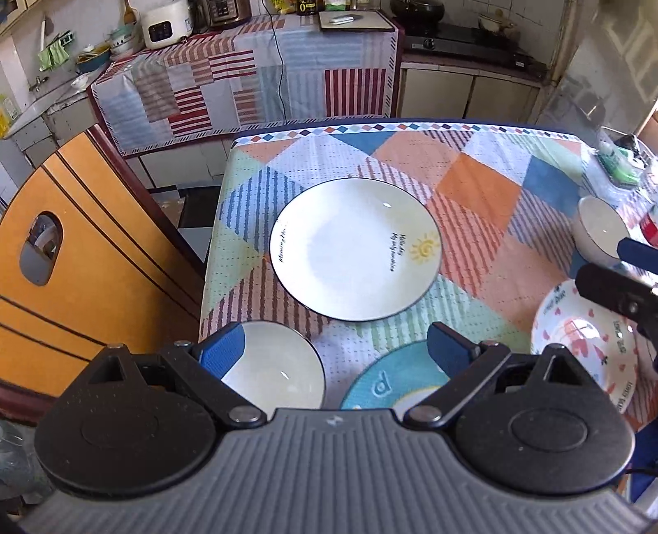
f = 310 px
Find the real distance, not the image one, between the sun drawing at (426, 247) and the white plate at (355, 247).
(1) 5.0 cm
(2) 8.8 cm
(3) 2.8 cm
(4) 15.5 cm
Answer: 2
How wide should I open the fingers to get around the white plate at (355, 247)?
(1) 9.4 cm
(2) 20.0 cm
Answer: 2
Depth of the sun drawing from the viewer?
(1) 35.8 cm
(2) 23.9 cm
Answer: 1
